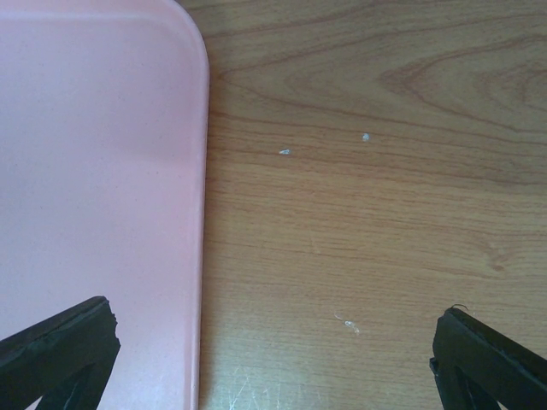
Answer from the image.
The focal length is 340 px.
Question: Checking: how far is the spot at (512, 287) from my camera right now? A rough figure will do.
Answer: Approximately 144 millimetres.

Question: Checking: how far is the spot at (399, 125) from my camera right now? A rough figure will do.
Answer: Approximately 143 millimetres.

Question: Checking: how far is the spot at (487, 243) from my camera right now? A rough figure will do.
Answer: Approximately 144 millimetres.

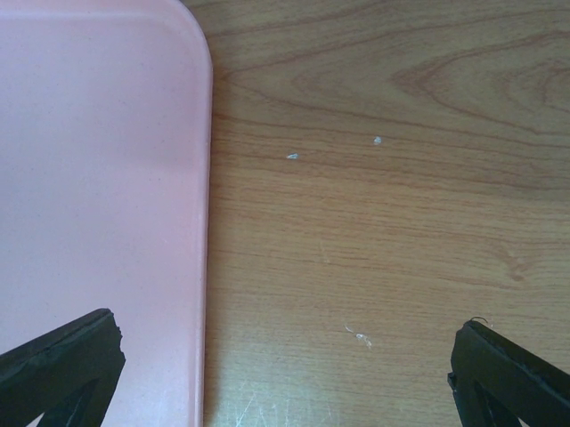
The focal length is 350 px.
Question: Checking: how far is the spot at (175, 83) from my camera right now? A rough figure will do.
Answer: Approximately 148 millimetres.

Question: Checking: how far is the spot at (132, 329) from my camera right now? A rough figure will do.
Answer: Approximately 160 millimetres.

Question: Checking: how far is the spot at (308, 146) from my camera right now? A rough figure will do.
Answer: Approximately 146 millimetres.

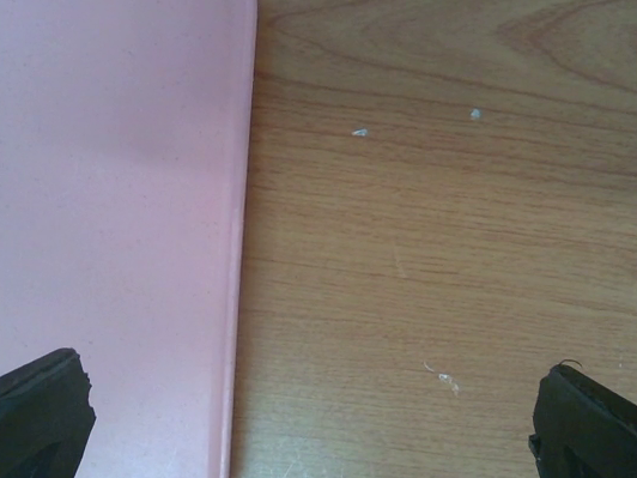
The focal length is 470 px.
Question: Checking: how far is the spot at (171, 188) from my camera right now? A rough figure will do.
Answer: Approximately 151 millimetres.

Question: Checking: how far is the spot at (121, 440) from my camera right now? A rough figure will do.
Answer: Approximately 162 millimetres.

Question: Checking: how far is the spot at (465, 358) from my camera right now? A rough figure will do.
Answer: Approximately 153 millimetres.

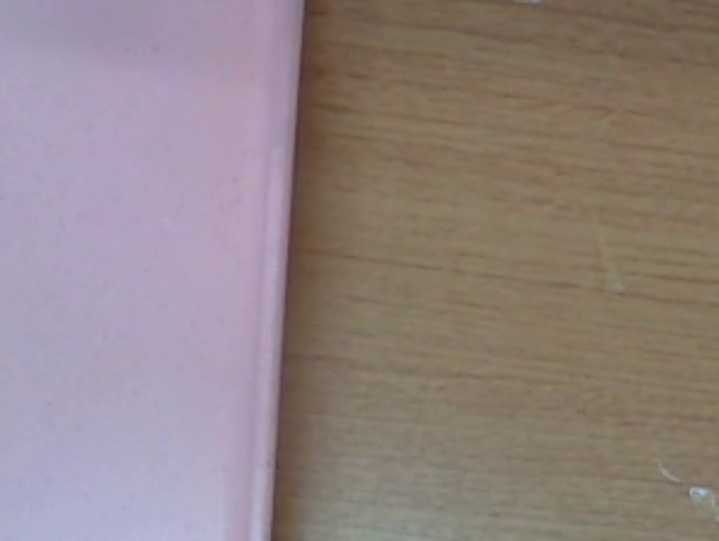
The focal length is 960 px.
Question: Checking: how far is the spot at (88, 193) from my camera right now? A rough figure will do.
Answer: Approximately 157 millimetres.

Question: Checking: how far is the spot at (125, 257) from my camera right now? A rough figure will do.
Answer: Approximately 158 millimetres.

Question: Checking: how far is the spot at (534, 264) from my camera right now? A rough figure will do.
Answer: Approximately 149 millimetres.

